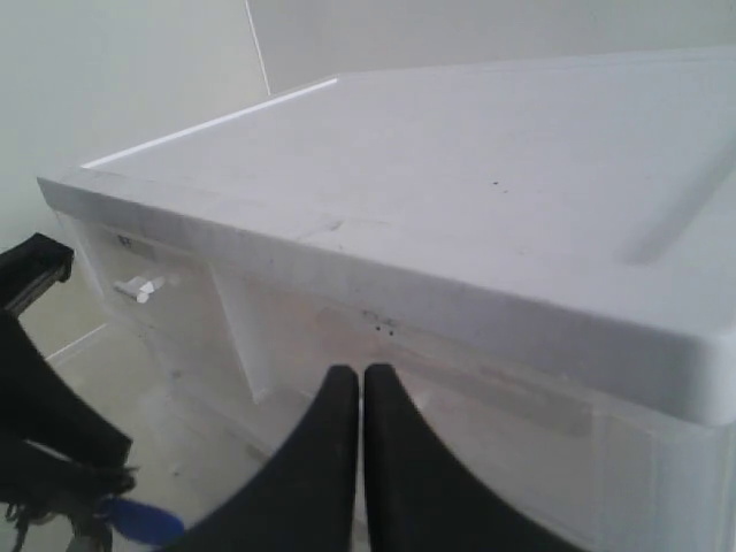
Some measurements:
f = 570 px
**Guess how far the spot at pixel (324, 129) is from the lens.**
The spot at pixel (324, 129) sits about 33.6 cm away.

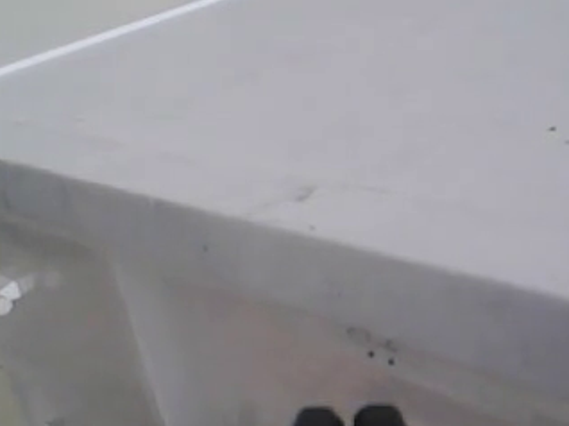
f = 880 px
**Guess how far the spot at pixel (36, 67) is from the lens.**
The spot at pixel (36, 67) sits about 38.3 cm away.

